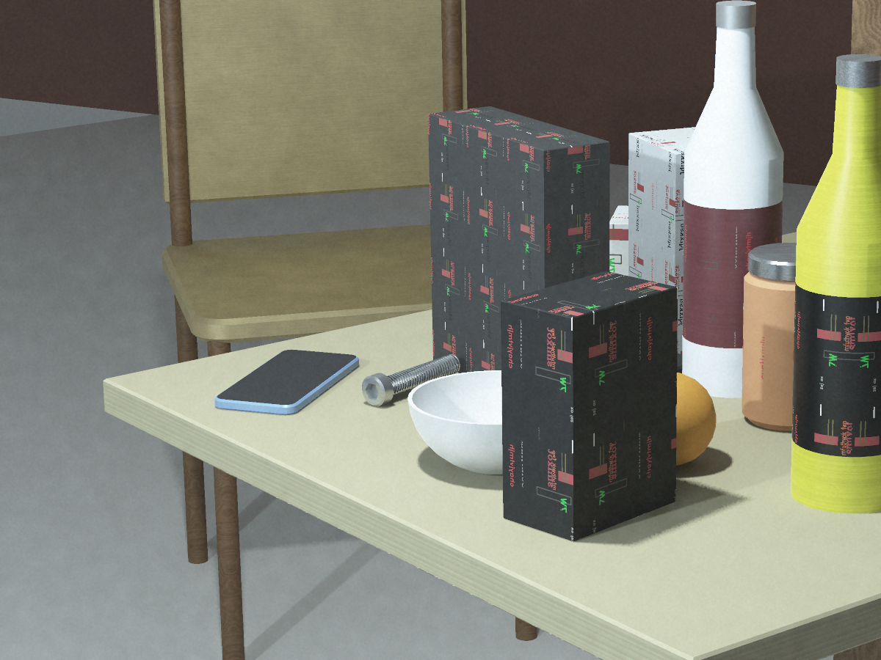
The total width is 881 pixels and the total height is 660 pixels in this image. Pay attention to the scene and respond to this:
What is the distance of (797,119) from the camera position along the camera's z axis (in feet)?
18.17

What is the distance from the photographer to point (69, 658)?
299.2 cm

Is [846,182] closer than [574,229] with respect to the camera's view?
Yes

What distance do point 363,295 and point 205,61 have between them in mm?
439

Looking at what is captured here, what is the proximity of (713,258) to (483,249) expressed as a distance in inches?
7.03

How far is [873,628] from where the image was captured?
1436 millimetres

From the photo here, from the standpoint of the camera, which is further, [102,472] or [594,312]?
[102,472]

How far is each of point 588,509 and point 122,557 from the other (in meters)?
1.89

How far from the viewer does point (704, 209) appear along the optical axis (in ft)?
5.87

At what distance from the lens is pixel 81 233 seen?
17.173 feet

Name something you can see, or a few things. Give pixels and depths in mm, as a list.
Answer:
- bottle (727,205): 1778 mm
- bolt (406,379): 1830 mm

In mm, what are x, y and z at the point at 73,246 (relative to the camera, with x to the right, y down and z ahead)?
(-801, -184, 5123)

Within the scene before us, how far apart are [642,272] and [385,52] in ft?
4.21

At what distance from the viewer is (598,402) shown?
1.52 meters

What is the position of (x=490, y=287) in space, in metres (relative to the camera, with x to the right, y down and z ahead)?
(0.039, -0.033, 1.829)

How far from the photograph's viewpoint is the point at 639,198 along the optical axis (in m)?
1.95

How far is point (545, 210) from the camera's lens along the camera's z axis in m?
1.74

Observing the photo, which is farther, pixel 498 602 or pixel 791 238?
pixel 791 238
